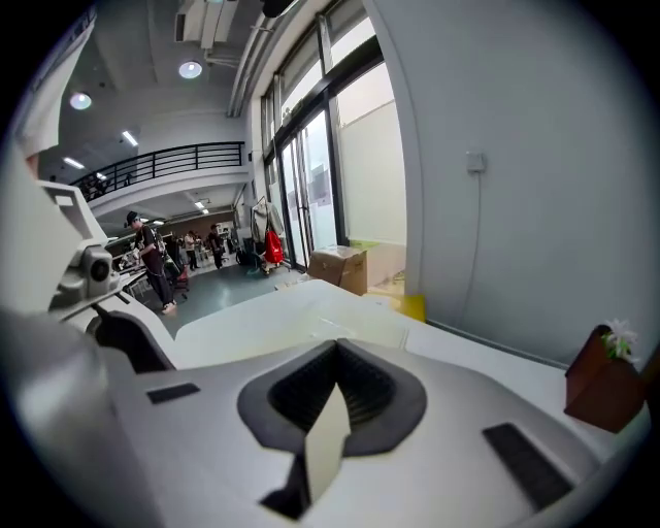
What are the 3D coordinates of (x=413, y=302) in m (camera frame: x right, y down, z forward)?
(0.430, 0.226, 0.789)

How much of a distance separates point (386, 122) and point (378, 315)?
1.491 m

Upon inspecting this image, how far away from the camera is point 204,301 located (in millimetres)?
2254

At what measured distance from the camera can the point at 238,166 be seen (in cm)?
378.1

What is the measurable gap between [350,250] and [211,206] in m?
6.069

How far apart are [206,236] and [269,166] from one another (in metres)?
3.804

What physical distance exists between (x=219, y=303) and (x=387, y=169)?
9.572 ft

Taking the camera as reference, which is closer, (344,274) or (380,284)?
(344,274)

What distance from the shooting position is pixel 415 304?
2.503 ft

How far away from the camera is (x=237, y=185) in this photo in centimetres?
451.0

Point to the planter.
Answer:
(603, 387)

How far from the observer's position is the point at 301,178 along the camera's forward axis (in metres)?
2.185

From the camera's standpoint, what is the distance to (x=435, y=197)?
68.2 cm

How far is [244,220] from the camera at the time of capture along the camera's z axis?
4.345m

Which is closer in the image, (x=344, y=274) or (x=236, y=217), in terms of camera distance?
(x=344, y=274)

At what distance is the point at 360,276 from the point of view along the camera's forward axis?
1333mm

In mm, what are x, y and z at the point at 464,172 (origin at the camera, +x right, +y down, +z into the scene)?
(601, -412, 537)

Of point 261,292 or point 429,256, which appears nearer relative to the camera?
point 429,256
